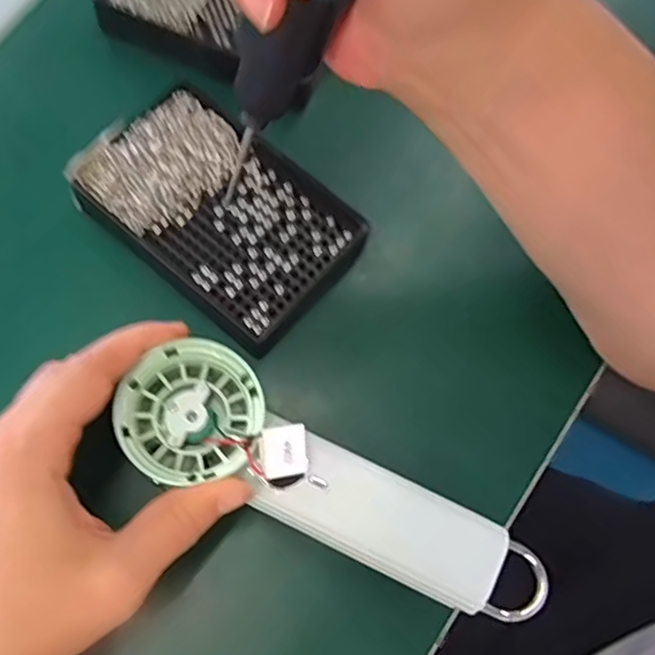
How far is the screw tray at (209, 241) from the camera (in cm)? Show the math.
Opposite edges: (109, 129), (312, 304)
Real size ≈ 14.3 cm
Size in the image = sqrt((312 - 109)^2 + (304 - 129)^2) = 268 px
Focal length ≈ 610 px
Depth = focal length * real size / size in the image = 610 * 14.3 / 268 = 32.5 cm
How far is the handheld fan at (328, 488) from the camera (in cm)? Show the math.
Opposite edges: (119, 382), (548, 596)
Real size ≈ 20.4 cm
Size in the image = sqrt((548 - 119)^2 + (596 - 382)^2) = 479 px
Depth = focal length * real size / size in the image = 610 * 20.4 / 479 = 26.0 cm
